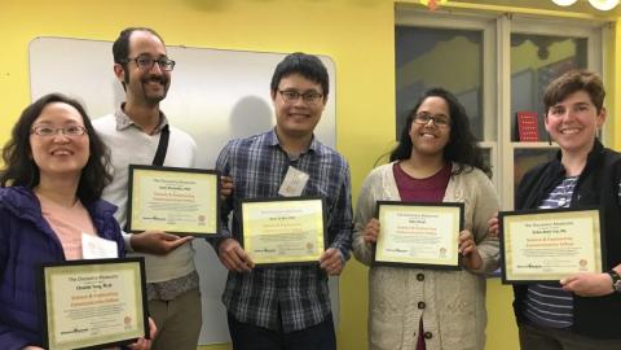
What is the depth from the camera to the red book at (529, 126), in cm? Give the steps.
Edges: (527, 110), (527, 141)
Actual size across the line of sight ≈ 20.2 cm
Size in pixels = 141 − 110 = 31 px
Focal length ≈ 510 px
Depth = focal length × actual size / size in pixels = 510 × 20.2 / 31 = 332.3 cm
